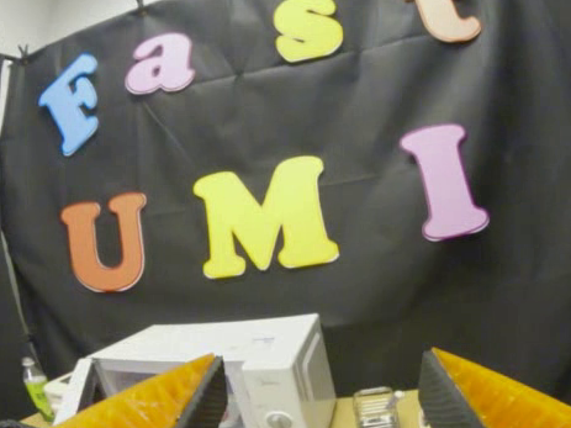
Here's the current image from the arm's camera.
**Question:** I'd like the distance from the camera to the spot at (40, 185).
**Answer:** ~113.6 centimetres

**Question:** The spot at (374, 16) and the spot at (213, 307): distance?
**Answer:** ~101.4 centimetres

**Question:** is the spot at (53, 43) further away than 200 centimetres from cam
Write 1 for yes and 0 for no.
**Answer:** 0

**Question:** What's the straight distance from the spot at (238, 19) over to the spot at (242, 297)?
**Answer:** ~90.3 centimetres

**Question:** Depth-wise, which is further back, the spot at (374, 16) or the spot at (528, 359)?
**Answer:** The spot at (374, 16)

